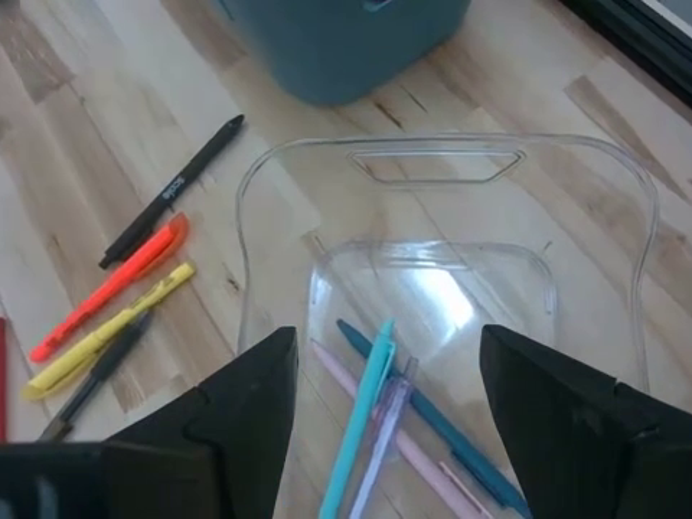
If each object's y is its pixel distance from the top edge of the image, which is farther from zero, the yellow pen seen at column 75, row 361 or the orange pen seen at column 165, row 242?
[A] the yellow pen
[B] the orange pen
A
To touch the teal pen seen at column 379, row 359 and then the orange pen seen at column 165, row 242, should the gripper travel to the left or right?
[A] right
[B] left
B
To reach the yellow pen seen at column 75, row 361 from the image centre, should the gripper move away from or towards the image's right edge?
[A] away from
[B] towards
A
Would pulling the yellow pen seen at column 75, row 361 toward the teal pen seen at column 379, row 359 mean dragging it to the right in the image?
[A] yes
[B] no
A
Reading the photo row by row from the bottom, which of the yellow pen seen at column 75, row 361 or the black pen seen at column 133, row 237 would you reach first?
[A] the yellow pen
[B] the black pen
A
